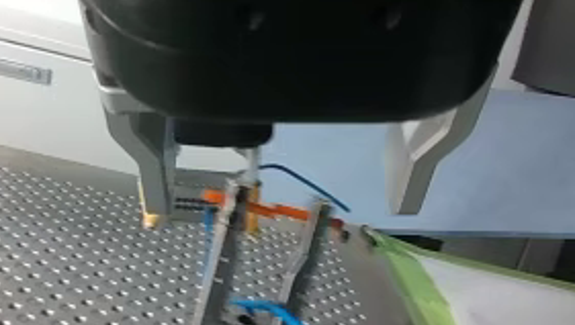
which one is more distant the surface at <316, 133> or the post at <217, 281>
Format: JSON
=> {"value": "surface at <316, 133>"}
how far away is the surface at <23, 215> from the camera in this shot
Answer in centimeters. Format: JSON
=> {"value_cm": 48.7}
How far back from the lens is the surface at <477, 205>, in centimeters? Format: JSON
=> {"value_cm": 74.8}
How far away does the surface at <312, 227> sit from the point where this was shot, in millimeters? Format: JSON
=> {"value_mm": 186}
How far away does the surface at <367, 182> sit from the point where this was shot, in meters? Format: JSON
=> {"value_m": 0.781}
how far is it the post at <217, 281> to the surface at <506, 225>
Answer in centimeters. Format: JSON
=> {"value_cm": 59.2}
